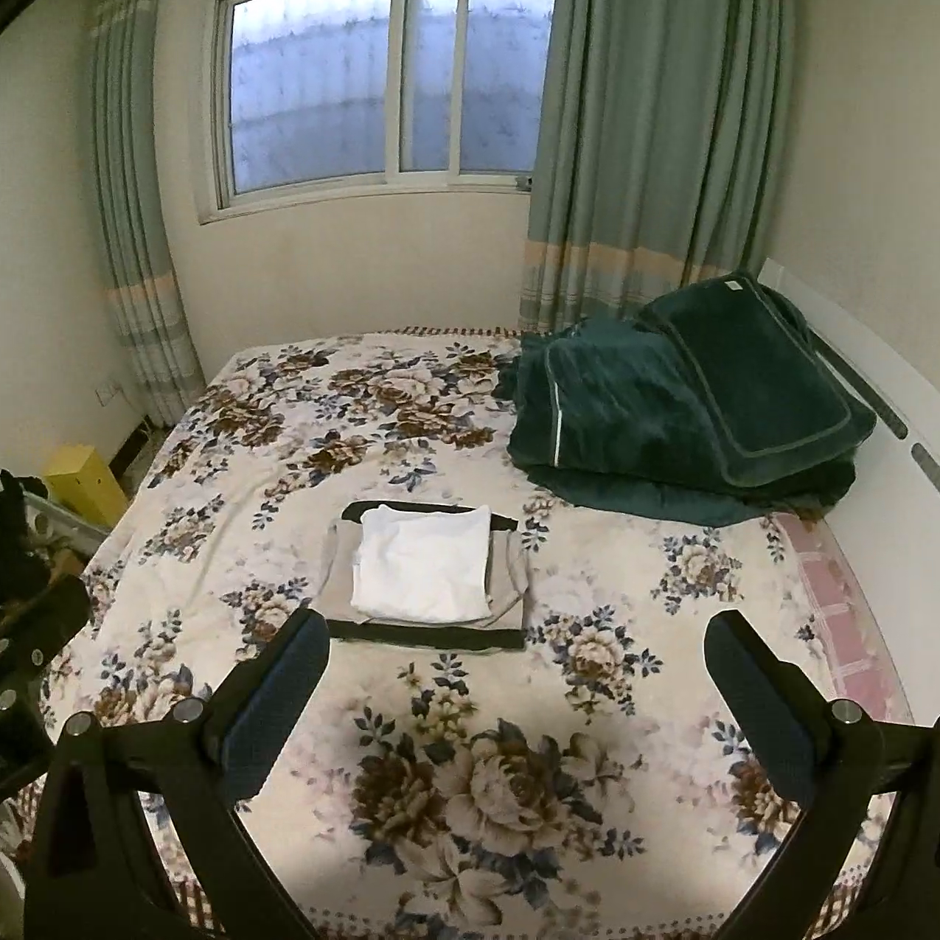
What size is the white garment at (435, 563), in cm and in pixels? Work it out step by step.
Physical span: about 23.7 cm
Edges: (353, 563), (487, 564)
Apparent span = sqrt((487 - 353)^2 + (564 - 563)^2) = 134 px
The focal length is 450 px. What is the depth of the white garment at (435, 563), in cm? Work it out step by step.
Distance = focal length * physical span / apparent span = 450 * 23.7 / 134 = 79.6 cm
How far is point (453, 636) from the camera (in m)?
0.737
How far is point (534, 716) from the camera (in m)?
0.725
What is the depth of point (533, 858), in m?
0.534
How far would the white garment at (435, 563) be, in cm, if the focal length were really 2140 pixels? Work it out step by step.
Distance = focal length * physical span / apparent span = 2140 * 23.7 / 134 = 378.5 cm
